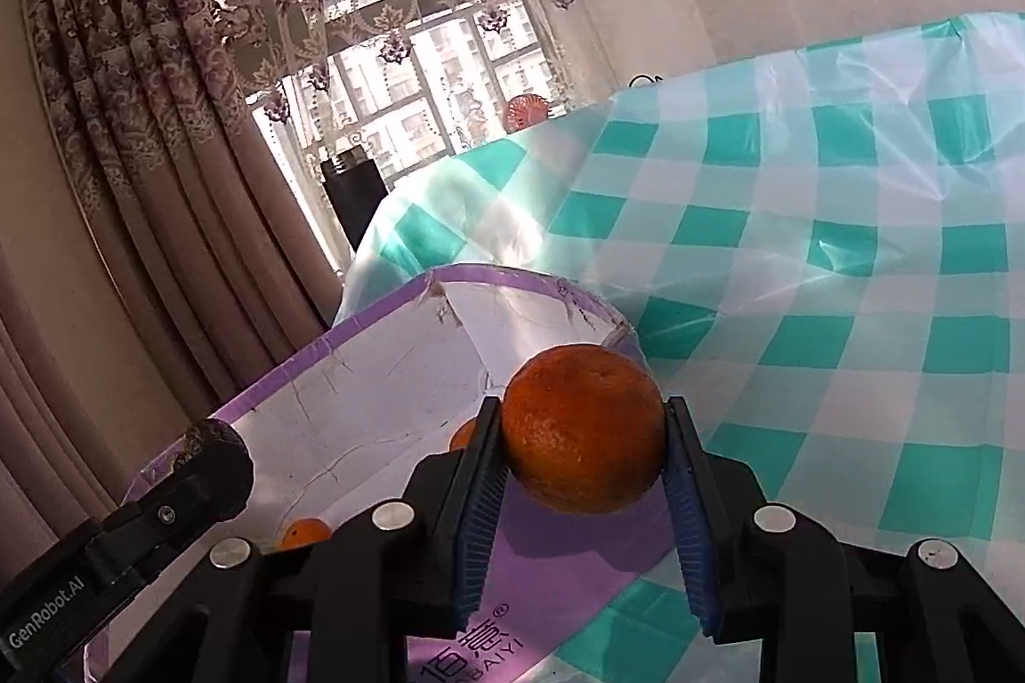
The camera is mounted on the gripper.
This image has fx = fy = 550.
Q1. How wide is the brown fruit at pixel x=582, y=413, so I know how far to open the claw?
1. 18 millimetres
2. 10 millimetres
3. 33 millimetres
4. 5 millimetres
A1. 3

Q2. depth from camera for the brown fruit at pixel x=582, y=413
1. 305 millimetres
2. 104 millimetres
3. 213 millimetres
4. 149 millimetres
A2. 2

Q3. Looking at this photo, what's the depth of the teal checked cloth at pixel x=963, y=277?
1. 330 millimetres
2. 1485 millimetres
3. 155 millimetres
4. 700 millimetres
A3. 1

